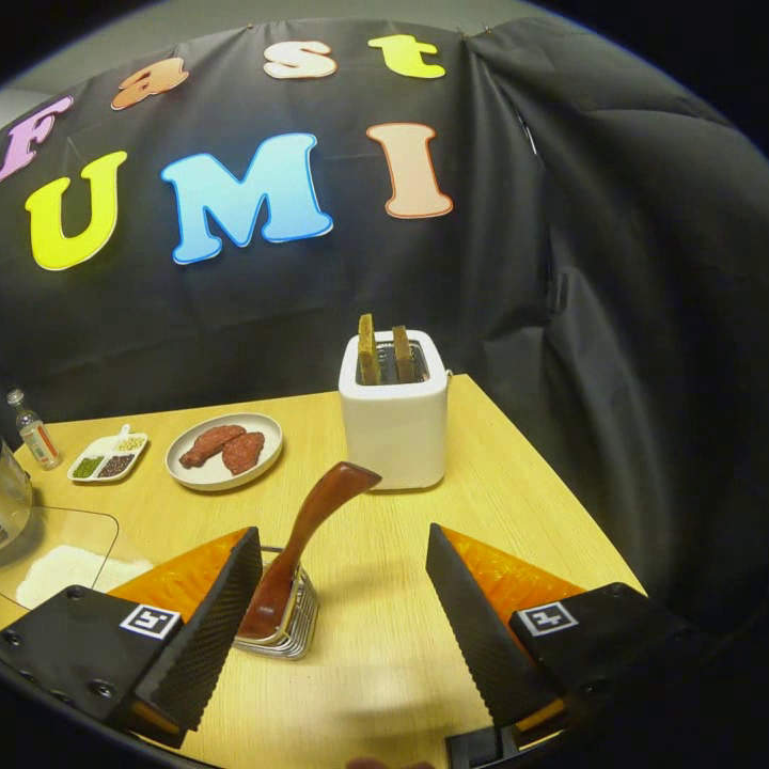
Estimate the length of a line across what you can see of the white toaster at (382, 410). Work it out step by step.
Real size ≈ 11.1 cm
Edge pixels: (343, 412), (446, 408)
Size in pixels = √((446 - 343)² + (412 - 408)²) = 103 px
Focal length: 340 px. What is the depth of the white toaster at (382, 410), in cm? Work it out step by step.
Distance from the camera = focal length · real size / size in pixels = 340 · 11.1 / 103 = 36.6 cm
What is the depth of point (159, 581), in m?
0.086
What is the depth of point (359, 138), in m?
0.560
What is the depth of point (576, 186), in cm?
48.7
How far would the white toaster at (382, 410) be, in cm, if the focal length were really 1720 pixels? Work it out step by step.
Distance from the camera = focal length · real size / size in pixels = 1720 · 11.1 / 103 = 185.4 cm
